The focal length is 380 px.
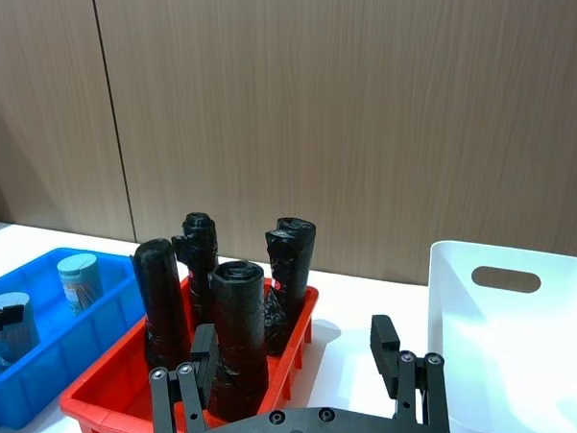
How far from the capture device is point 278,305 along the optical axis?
0.45 m

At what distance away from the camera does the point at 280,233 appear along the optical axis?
424 mm

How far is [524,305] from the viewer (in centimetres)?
48.8

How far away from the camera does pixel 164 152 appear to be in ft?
2.20

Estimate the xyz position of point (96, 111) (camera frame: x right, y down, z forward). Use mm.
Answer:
(-351, -191, 681)

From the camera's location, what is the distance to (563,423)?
0.38 meters

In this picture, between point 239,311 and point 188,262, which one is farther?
point 188,262

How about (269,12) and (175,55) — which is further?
(175,55)

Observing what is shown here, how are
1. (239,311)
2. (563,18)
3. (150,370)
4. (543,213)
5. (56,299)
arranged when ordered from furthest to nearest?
(56,299) > (543,213) > (563,18) > (150,370) > (239,311)

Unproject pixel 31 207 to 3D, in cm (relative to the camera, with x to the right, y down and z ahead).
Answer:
(-56.7, -1.9, 82.1)

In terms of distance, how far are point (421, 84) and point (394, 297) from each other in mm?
312

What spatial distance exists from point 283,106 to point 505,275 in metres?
0.42

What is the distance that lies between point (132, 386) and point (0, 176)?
2.220 ft

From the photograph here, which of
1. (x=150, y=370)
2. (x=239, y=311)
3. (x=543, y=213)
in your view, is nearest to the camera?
(x=239, y=311)

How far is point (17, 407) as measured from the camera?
0.36m

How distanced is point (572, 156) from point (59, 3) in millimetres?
816

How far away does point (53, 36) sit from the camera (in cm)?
65.0

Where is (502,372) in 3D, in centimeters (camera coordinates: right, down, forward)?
(24.9, 18.1, 44.0)

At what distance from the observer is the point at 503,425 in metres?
0.38

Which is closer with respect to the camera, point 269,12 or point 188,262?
point 188,262

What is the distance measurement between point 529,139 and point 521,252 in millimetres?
150

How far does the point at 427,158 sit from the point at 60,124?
666 millimetres

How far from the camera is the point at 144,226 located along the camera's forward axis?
747 millimetres
